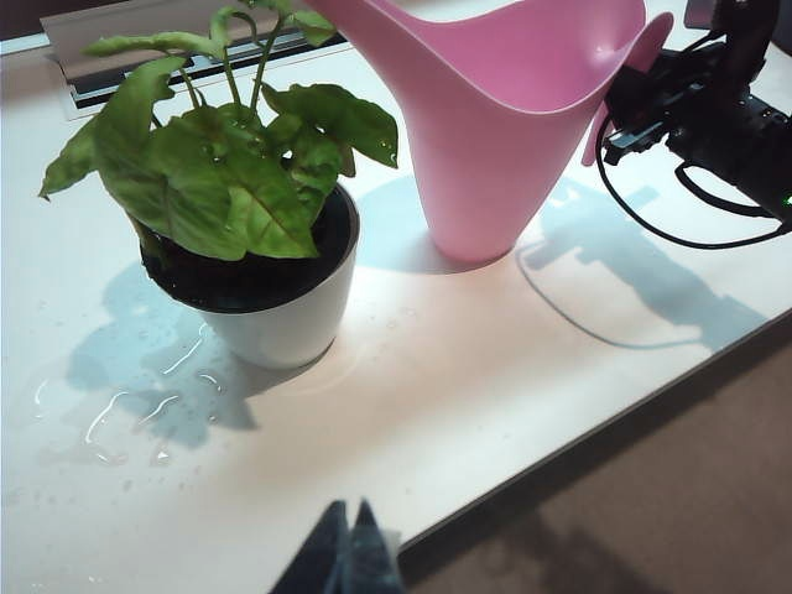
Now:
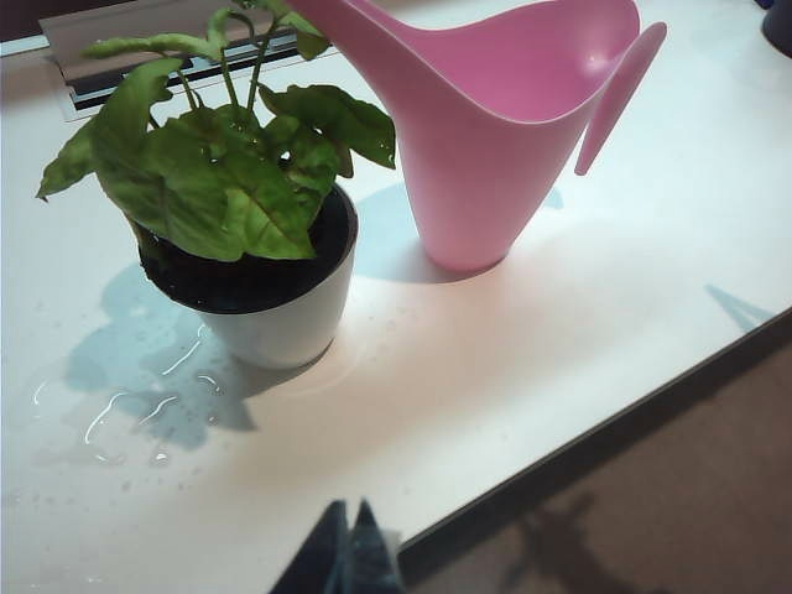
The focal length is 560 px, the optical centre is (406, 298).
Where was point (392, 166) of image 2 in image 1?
[395, 165]
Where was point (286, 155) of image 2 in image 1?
[288, 154]
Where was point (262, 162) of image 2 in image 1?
[265, 161]
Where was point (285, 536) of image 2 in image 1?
[286, 536]
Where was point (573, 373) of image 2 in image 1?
[575, 372]
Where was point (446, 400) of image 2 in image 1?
[447, 399]
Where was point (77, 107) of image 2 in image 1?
[78, 105]
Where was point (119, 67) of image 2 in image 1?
[120, 65]
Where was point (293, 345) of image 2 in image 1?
[295, 345]
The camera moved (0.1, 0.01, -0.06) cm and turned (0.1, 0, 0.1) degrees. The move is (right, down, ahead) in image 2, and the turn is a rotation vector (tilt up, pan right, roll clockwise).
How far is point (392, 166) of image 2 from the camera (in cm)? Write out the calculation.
In image 1: (395, 165)
Lens distortion: small
With the camera's turn undone = (395, 165) rotated by (-0.1, 0, -0.1) degrees = (395, 166)
Parallax in x = 395 − 392 = 3 px, too small to triangulate
Depth by eye ≈ 32.0 cm
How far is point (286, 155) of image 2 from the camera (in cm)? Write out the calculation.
In image 1: (288, 154)
Lens distortion: small
With the camera's turn undone = (288, 154) rotated by (-0.1, 0, -0.1) degrees = (288, 155)
Parallax in x = 288 − 286 = 2 px, too small to triangulate
Depth by eye ≈ 29.8 cm
